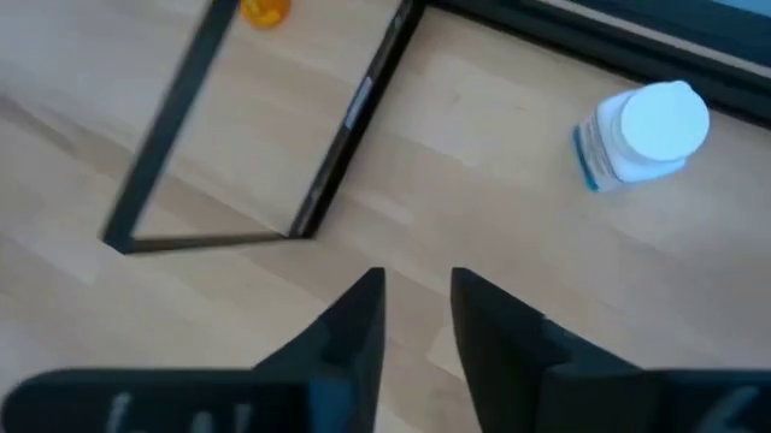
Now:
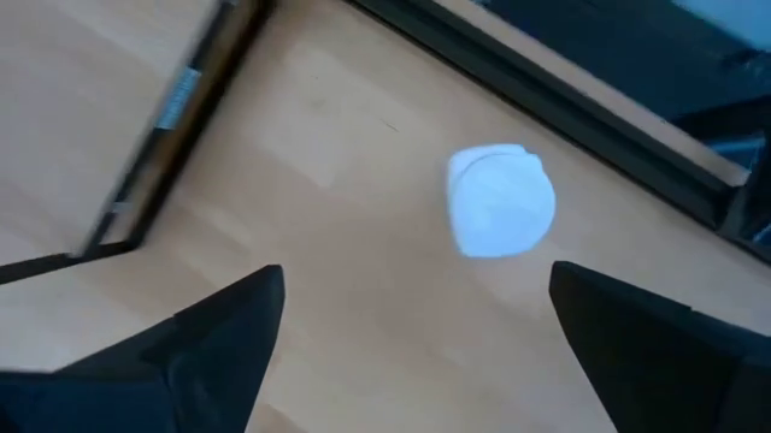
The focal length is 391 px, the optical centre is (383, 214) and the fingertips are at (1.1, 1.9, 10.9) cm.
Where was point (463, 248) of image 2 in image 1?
[618, 171]
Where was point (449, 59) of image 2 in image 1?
[570, 47]
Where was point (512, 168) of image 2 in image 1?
[665, 96]
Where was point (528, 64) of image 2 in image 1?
[640, 38]
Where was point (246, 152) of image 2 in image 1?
[401, 146]
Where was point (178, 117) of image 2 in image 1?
[353, 119]
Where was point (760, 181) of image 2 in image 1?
out of view
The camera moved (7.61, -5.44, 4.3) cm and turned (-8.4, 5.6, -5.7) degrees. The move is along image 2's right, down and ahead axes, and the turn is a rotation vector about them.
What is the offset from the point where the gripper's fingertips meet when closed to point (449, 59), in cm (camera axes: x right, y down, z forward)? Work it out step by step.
Same point in image 1: (570, 47)
Lens distortion: small
With the camera's turn undone = (570, 47) rotated by (8.4, -5.6, 5.7) degrees = (555, 2)
Parallax in x = 555 - 449 = 106 px
Pixels from centre = 555 - 383 = 172 px
Depth = (focal length * move right - pixels from centre * move ahead) / parallax = (391 * 7.61 - 172 * 4.3) / 106 = (2975.51 - 739.6) / 106 = 2235.91 / 106 = 21.1 cm
Right of the camera = (x - centre x) * depth / focal length = (449 - 383) * 21.1 / 391 = 3.6 cm
Down from the camera = (y - centre y) * depth / focal length = (59 - 214) * 21.1 / 391 = -8.4 cm
From the fingertips = (right, down, depth) - fingertips = (3.6, -8.4, 21.1) - (1.1, 1.9, 10.9) = (2.5, -10.3, 10.2) cm
Would the fingertips close on that exact spot? no
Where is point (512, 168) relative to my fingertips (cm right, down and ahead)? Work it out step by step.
Same point in image 1: (665, 96)
Lens distortion: small
With the camera's turn undone = (665, 96) rotated by (8.4, -5.6, 5.7) degrees = (635, 67)
Parallax in x = 635 - 512 = 123 px
Pixels from centre = 635 - 383 = 252 px
Depth = (focal length * move right - pixels from centre * move ahead) / parallax = (391 * 7.61 - 252 * 4.3) / 123 = (2975.51 - 1083.6) / 123 = 1891.91 / 123 = 15.4 cm
Right of the camera = (x - centre x) * depth / focal length = (512 - 383) * 15.4 / 391 = 5.1 cm
Down from the camera = (y - centre y) * depth / focal length = (168 - 214) * 15.4 / 391 = -1.8 cm
From the fingertips = (right, down, depth) - fingertips = (5.1, -1.8, 15.4) - (1.1, 1.9, 10.9) = (4.0, -3.7, 4.5) cm
Would the fingertips close on that exact spot? no
